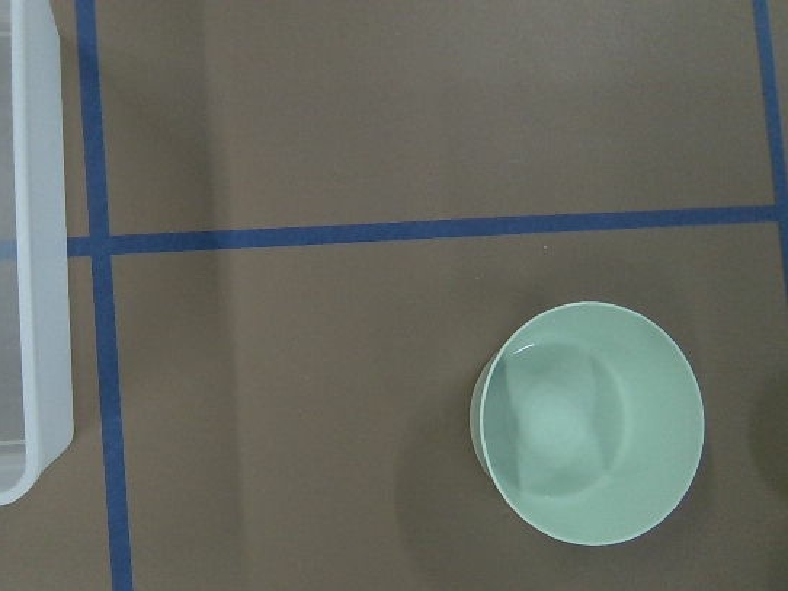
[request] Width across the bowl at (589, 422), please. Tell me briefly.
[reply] Somewhere near 117 millimetres.
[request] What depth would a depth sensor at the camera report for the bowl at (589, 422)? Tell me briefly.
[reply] Close to 376 millimetres.
